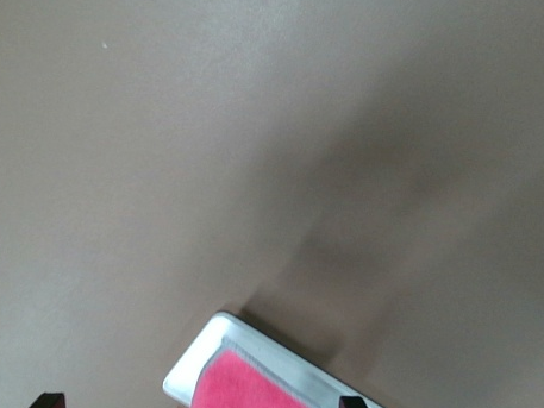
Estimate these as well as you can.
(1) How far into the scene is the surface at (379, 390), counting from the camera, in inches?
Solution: 16.2 in.
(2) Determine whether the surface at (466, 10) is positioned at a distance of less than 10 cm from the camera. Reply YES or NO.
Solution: NO.
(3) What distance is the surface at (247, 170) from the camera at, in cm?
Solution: 34.8 cm.
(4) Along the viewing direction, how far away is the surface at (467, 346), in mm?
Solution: 390 mm.
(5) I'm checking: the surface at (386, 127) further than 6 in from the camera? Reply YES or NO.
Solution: YES.
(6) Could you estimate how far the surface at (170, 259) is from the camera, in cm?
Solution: 37.8 cm.
